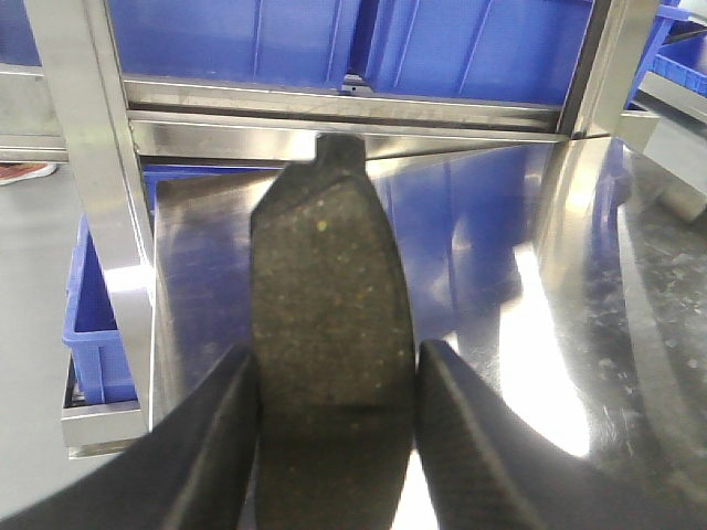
[INFO] the steel table at (530, 287) depth estimate: 479 millimetres
[INFO] 3D distance between the steel table at (530, 287) and the low blue bin at (94, 332): 591 millimetres
[INFO] range to the surface at (530, 74): 765 millimetres
[INFO] the low blue bin at (94, 332) camera depth: 767 millimetres
[INFO] depth to the surface at (409, 134): 668 millimetres
[INFO] depth difference (the surface at (612, 112) farther than the surface at (678, 480)): 395 millimetres
[INFO] depth reading for the surface at (224, 62): 683 millimetres
